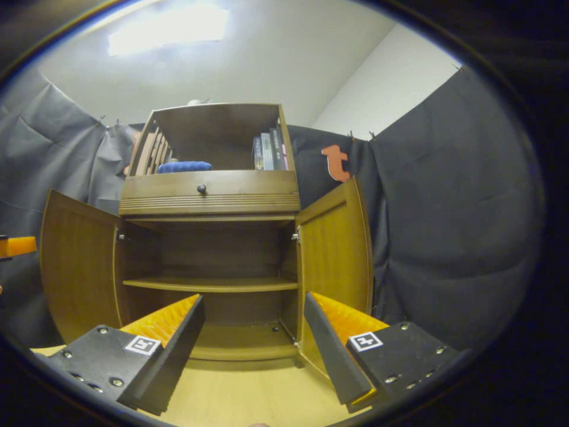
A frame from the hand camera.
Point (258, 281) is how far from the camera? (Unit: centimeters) 60.8 cm
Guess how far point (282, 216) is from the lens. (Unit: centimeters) 53.4 cm
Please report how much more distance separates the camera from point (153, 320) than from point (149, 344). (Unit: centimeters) 3.0 cm
